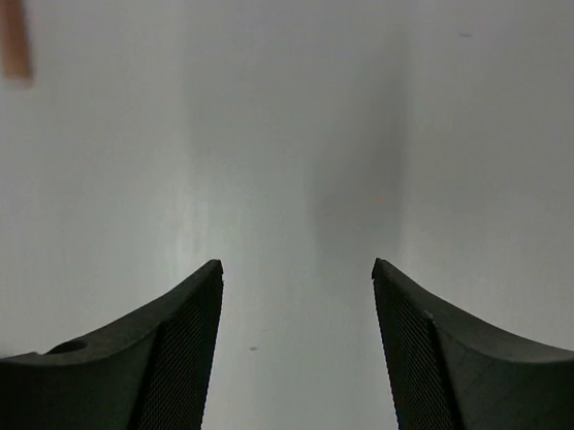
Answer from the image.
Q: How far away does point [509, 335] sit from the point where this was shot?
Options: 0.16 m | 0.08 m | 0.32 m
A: 0.08 m
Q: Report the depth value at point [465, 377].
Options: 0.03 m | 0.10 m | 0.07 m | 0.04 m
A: 0.07 m
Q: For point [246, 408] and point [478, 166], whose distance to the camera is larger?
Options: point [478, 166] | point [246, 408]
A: point [246, 408]
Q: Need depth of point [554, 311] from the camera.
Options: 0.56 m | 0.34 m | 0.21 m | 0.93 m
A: 0.21 m
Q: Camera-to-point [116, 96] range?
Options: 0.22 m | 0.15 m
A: 0.22 m
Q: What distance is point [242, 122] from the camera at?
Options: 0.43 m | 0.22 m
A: 0.22 m
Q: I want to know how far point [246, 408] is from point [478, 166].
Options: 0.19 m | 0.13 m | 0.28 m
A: 0.19 m
